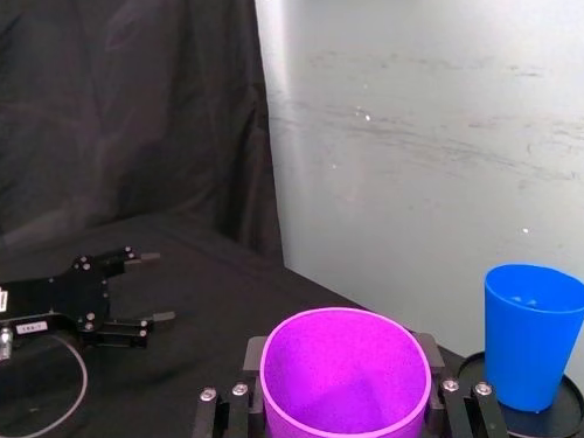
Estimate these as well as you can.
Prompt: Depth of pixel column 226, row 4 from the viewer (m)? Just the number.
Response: 0.874

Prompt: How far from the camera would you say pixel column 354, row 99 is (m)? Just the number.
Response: 0.883

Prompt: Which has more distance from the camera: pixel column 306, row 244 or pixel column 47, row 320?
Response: pixel column 306, row 244

